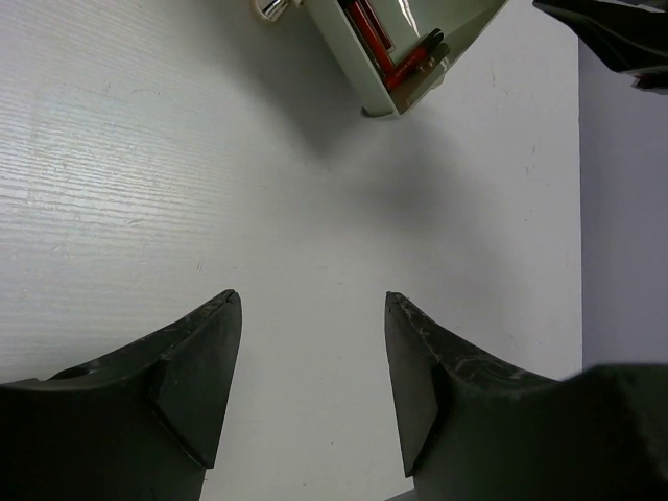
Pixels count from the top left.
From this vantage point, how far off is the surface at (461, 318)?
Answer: It's 459 mm away.
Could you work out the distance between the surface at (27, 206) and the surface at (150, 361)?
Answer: My estimate is 190 mm.
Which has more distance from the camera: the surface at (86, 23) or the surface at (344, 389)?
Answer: The surface at (344, 389) is more distant.
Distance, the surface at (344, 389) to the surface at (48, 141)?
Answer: Estimated: 276 mm.
